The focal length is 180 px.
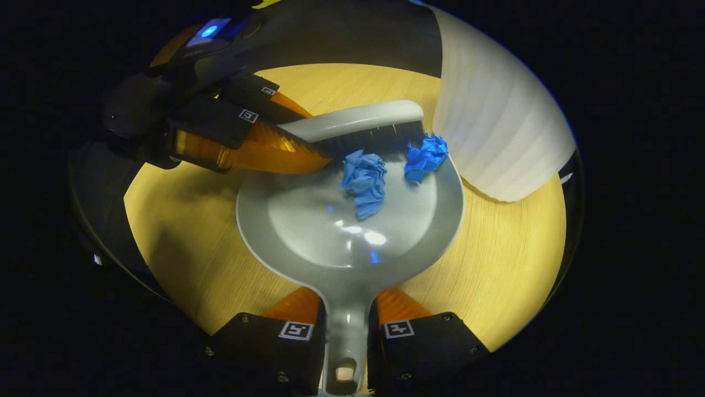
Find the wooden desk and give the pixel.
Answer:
(182, 221)

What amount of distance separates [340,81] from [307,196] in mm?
348

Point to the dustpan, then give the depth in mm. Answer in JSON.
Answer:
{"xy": [308, 221], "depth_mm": 169}

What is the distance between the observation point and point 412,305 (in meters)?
0.093

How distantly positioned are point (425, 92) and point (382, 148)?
27.7 cm

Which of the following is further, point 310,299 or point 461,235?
point 461,235

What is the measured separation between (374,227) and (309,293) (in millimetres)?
91

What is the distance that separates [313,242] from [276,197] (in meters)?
0.066

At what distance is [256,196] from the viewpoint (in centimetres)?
15.6

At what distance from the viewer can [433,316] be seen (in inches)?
2.82

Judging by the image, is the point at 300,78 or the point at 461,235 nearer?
the point at 461,235

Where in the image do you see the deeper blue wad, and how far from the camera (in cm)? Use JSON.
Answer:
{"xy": [425, 157], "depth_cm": 15.3}

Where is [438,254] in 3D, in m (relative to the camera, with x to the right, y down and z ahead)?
(0.068, 0.047, 0.123)

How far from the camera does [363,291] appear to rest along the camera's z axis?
4.59 inches

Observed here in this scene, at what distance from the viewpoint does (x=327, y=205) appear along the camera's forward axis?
0.174m

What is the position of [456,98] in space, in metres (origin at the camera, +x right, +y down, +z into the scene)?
(0.094, -0.108, 0.114)

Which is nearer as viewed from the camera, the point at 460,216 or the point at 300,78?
the point at 460,216

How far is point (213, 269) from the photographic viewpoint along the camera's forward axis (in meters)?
0.173

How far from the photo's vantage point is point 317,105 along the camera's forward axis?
281 millimetres

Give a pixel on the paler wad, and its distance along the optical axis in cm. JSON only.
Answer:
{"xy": [364, 180], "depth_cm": 15.4}

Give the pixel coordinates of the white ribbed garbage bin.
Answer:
[502,127]

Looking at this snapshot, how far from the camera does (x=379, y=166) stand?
0.516ft
